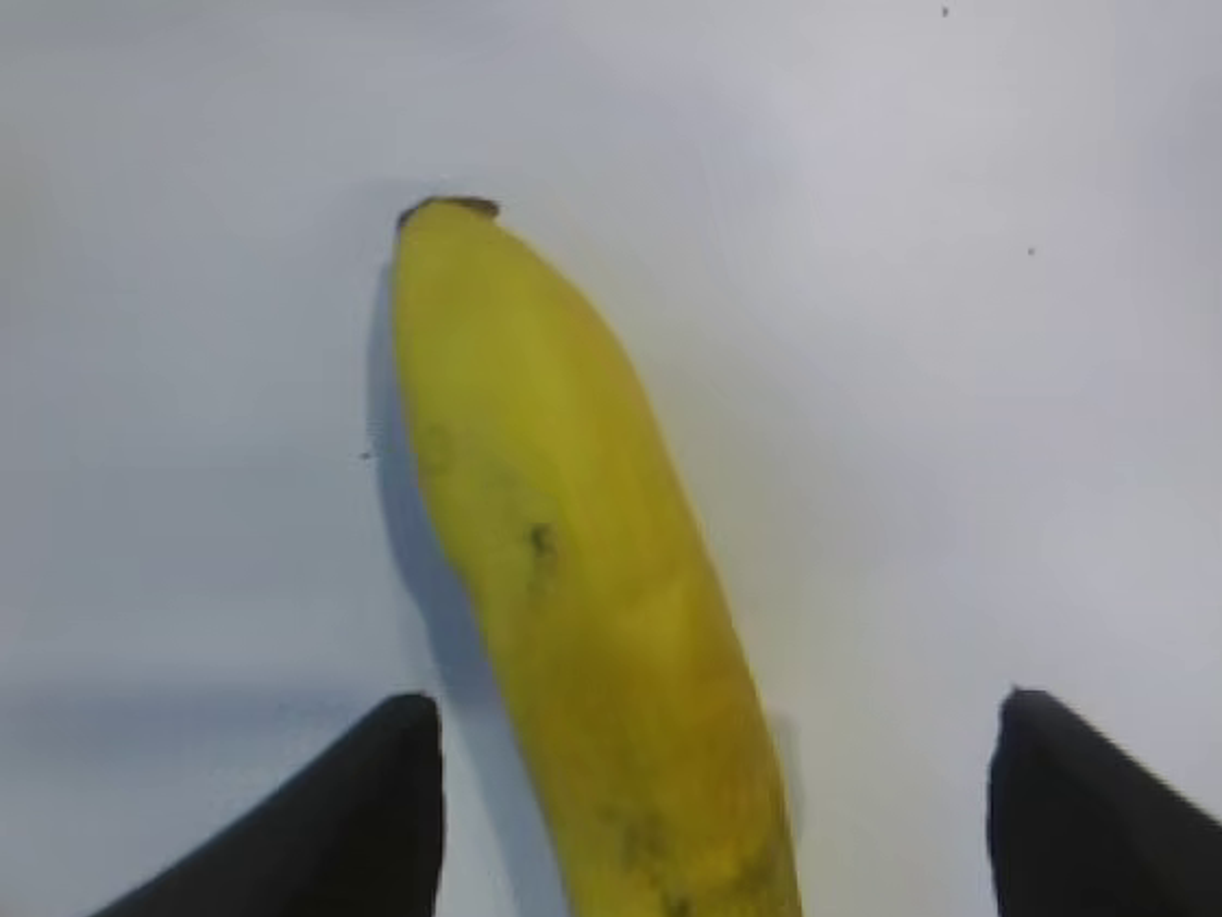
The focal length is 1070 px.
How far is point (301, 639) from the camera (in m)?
0.165
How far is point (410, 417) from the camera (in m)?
0.138
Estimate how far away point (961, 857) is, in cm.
18.0
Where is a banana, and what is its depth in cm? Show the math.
Pixel: (600, 652)
Opposite edges: (490, 663), (720, 589)
Size in pixels = √((720 − 490)² + (663 − 589)²) = 242 px
Physical size ≈ 3.2 cm
Depth = focal length × physical size / size in pixels = 1070 × 3.2 / 242 = 14.1 cm
